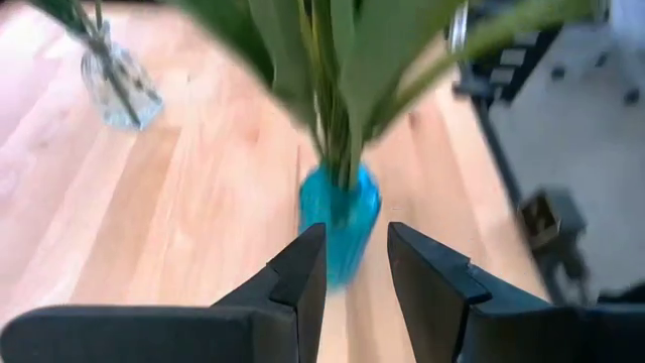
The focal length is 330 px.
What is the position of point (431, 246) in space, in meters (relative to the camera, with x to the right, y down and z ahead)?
(0.028, 0.016, 0.084)

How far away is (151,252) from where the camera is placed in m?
0.31

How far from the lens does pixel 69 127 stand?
38.7cm

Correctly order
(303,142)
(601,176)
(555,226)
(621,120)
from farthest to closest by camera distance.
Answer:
(621,120) > (601,176) > (303,142) > (555,226)

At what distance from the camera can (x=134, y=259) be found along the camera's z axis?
30.0 centimetres

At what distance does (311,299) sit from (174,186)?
31.9 cm

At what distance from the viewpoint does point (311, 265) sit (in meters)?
0.07

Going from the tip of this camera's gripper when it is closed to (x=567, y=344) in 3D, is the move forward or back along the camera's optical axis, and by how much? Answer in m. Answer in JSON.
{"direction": "back", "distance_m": 0.072}

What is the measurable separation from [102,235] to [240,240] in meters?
0.13

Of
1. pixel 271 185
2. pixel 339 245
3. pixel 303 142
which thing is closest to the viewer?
pixel 339 245

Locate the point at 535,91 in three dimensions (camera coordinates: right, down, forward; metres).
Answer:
(1.252, -0.559, 1.924)

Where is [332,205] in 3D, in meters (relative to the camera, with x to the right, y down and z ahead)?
(0.004, 0.012, 0.196)

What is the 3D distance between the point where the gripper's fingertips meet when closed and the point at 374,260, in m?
0.22

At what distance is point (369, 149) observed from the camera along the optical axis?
15.83 inches

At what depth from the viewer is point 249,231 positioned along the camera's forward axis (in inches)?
12.85

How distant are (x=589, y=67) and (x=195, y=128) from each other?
264.0 centimetres

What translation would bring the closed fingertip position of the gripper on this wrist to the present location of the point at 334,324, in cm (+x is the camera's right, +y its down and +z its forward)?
(-0.3, 10.1, 17.2)

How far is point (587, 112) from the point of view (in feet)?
6.04

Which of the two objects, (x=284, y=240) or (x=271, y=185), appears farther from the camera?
(x=271, y=185)

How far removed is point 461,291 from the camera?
62 mm

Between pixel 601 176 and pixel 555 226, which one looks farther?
pixel 601 176

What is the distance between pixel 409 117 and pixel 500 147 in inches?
4.83

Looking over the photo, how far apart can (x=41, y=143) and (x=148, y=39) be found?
226 mm

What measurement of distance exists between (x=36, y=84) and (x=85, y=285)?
313 millimetres

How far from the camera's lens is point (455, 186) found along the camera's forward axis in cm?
37.9

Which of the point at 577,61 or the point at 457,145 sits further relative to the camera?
the point at 577,61

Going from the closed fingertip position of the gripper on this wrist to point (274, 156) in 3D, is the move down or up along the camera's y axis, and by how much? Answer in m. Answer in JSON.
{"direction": "up", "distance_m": 0.052}
